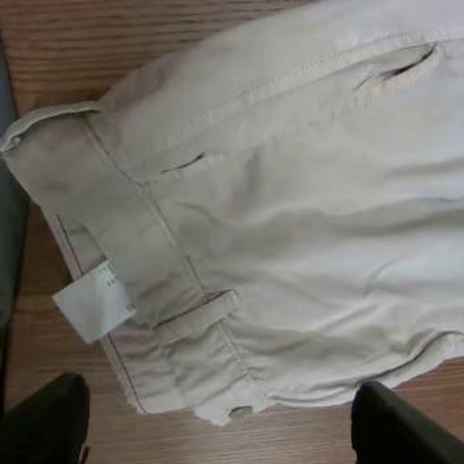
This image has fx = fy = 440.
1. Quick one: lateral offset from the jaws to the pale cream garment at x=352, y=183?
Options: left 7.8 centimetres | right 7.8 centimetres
right 7.8 centimetres
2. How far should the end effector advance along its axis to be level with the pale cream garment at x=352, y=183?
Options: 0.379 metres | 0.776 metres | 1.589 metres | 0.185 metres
0.185 metres
